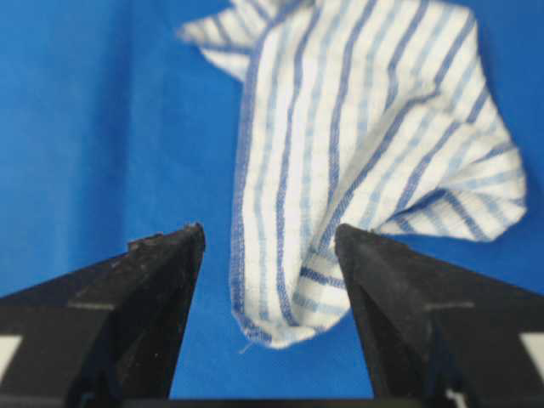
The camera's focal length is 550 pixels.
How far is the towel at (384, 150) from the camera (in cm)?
29.7
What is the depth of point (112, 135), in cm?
30.9
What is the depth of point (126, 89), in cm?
31.9
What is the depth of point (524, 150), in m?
0.301
